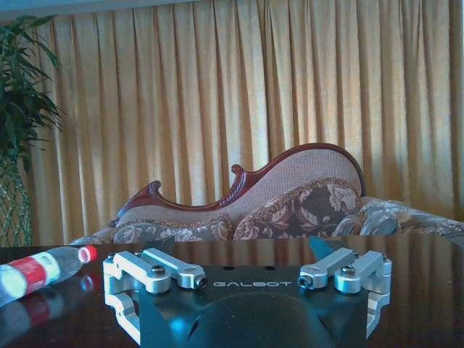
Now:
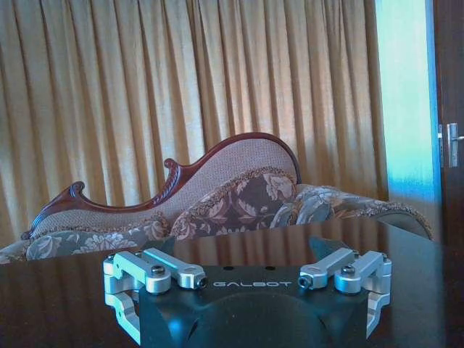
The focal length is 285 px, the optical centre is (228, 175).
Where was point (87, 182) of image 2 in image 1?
[162, 181]
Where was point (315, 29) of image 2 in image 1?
[390, 37]
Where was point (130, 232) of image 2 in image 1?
[198, 229]
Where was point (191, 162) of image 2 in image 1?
[255, 168]
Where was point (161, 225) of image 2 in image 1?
[226, 225]
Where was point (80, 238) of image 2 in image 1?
[157, 231]
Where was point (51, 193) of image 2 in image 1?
[130, 189]
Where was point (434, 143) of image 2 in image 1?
out of view
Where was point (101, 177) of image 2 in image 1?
[173, 178]
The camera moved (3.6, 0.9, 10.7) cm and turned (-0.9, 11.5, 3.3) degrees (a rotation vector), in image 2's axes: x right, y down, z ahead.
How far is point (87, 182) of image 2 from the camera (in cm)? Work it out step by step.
In image 1: (162, 181)
Lens distortion: small
With the camera's turn undone = (162, 181) rotated by (0.9, -11.5, -3.3) degrees = (98, 183)
Disparity in x = 98 - 87 = 11 px
Pixels from centre = 98 - 228 = -130 px
Depth = (focal length × move right - pixels from centre × move ahead) / disparity = (285 × 3.6 - (-130) × 10.7) / 11 = (1026 - (-1391)) / 11 = 2417 / 11 = 219.7 cm
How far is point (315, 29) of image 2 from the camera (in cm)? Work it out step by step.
In image 1: (390, 37)
Lens distortion: small
With the camera's turn undone = (390, 37) rotated by (0.9, -11.5, -3.3) degrees = (315, 36)
Disparity in y = 36 - 29 = 7 px, too small to triangulate
Depth by eye ≈ 236.7 cm
